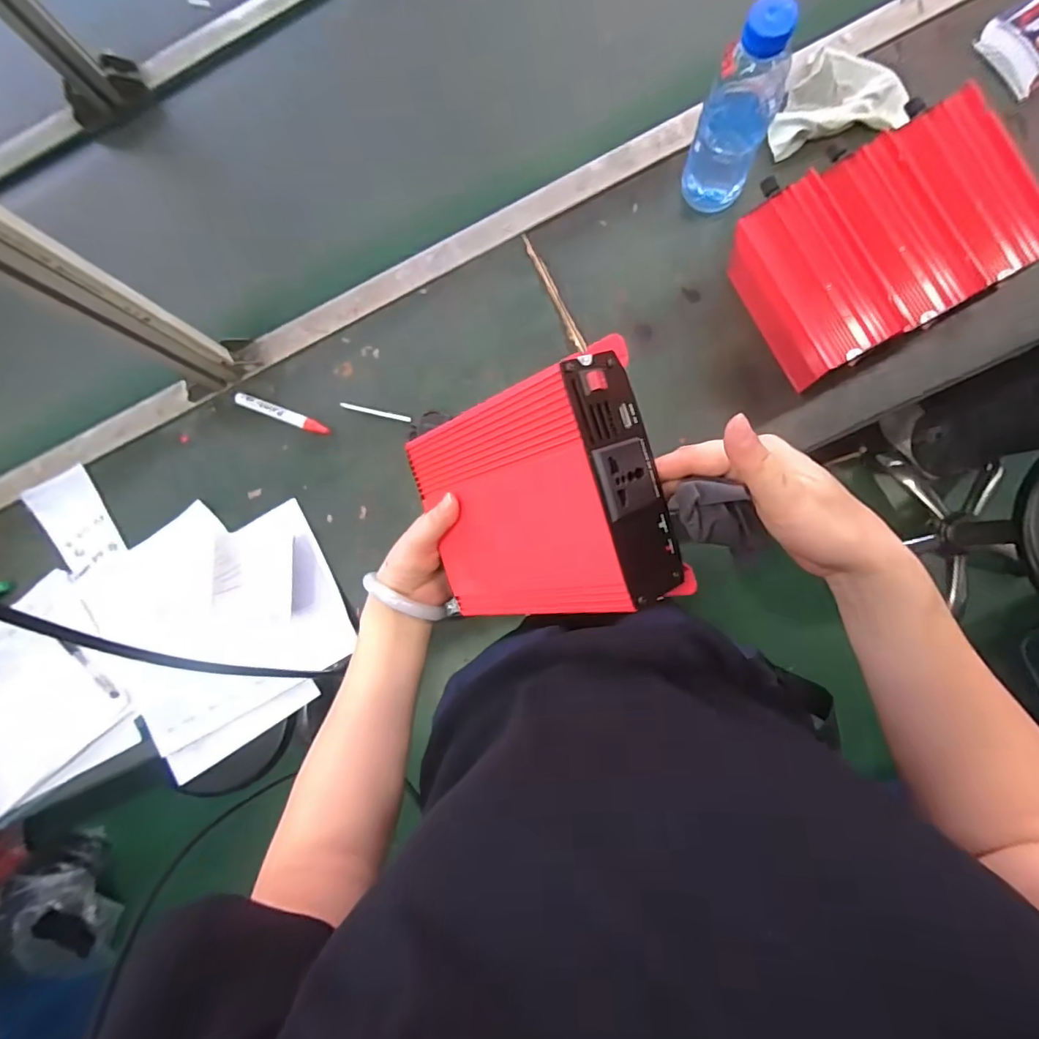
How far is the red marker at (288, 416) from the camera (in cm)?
67.0
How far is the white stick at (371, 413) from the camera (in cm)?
64.8
